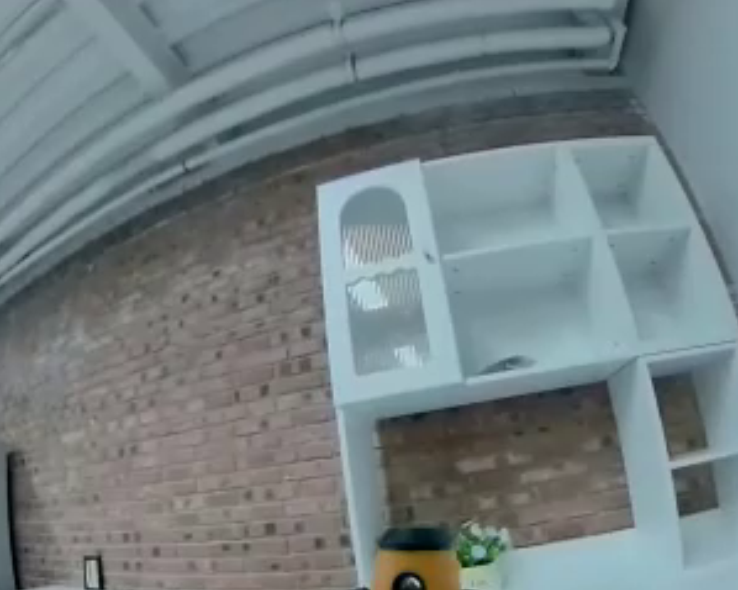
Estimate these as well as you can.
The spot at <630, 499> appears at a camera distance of 2.6 feet.
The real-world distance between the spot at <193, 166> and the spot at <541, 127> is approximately 4.9 feet.
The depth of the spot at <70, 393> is 5.2 feet.
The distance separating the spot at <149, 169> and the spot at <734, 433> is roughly 7.8 feet.
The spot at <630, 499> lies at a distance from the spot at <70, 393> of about 7.8 feet.
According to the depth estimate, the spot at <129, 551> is 3.7 feet from the camera.
